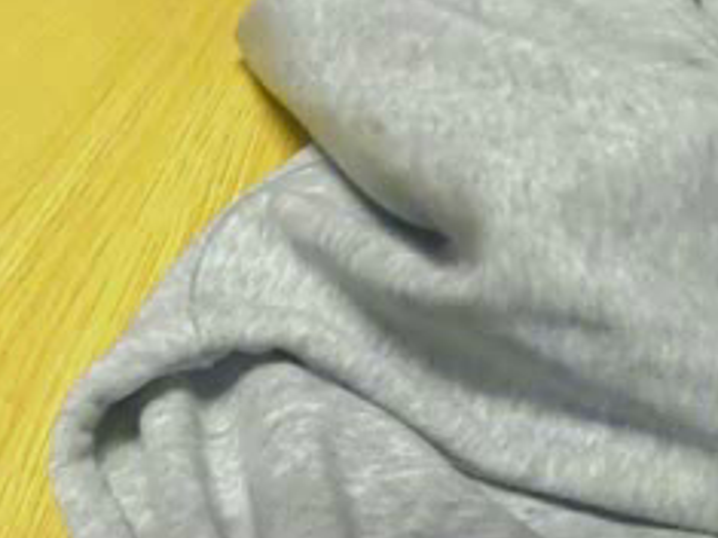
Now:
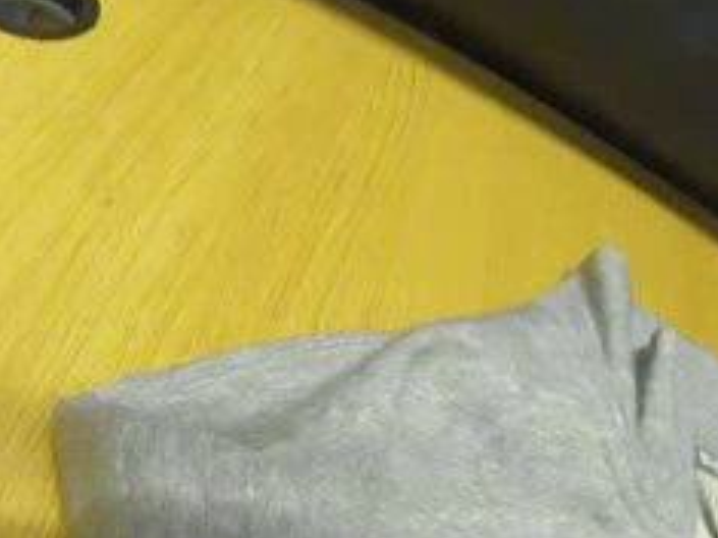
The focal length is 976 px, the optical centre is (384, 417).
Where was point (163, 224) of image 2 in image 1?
hidden
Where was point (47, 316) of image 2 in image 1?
[215, 68]
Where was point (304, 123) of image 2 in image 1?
out of view
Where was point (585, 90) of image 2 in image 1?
out of view
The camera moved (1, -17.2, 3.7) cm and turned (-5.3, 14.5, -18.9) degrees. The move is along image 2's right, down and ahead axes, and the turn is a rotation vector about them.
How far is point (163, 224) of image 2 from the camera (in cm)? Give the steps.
Match in image 1: hidden, so can't triangulate
Depth ≈ 31.3 cm
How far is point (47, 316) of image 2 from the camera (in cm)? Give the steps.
Match in image 1: (215, 68)
Lens distortion: too large to triangulate
Depth ≈ 27.0 cm
